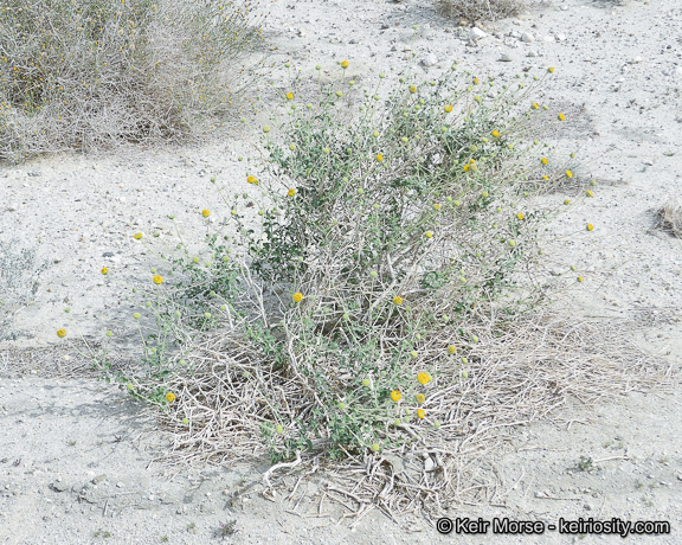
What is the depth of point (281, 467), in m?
2.569
